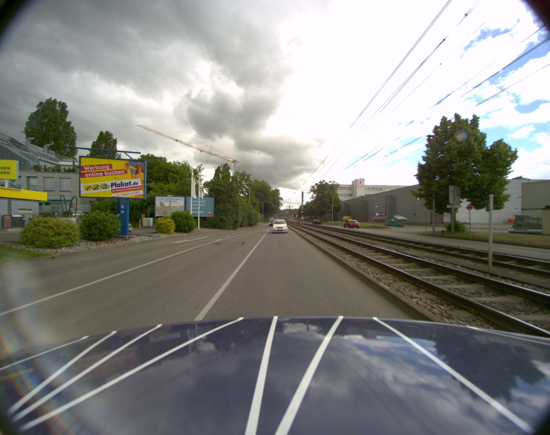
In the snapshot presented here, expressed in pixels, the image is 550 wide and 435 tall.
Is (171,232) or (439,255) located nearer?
(439,255)

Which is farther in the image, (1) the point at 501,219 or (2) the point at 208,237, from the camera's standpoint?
(1) the point at 501,219

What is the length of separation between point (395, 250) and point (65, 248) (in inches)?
602

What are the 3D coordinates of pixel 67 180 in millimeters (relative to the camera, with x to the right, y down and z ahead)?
(-29099, -5510, 26908)

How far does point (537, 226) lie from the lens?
17.6 metres

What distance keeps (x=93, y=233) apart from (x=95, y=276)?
225 inches

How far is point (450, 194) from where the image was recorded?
1777 centimetres

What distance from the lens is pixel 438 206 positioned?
2128 cm

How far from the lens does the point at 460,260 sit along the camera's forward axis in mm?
6866

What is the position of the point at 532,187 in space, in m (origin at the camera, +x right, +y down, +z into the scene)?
(26.21, -3.32, 19.72)

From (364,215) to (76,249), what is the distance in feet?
235

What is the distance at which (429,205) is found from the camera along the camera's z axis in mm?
20911

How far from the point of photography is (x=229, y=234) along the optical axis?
21395 mm

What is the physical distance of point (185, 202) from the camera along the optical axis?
1027 inches

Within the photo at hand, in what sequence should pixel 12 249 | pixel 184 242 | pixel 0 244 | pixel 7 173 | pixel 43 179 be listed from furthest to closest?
pixel 43 179 → pixel 7 173 → pixel 184 242 → pixel 0 244 → pixel 12 249

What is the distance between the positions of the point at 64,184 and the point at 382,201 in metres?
69.1

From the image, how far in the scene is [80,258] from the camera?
821 centimetres

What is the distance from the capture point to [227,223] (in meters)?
26.5

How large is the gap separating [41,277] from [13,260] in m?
2.43

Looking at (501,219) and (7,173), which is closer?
(7,173)

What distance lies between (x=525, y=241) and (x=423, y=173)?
9336 millimetres

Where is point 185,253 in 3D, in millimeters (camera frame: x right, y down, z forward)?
(-4651, 1707, 9898)

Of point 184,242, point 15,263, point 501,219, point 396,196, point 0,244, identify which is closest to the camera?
point 15,263
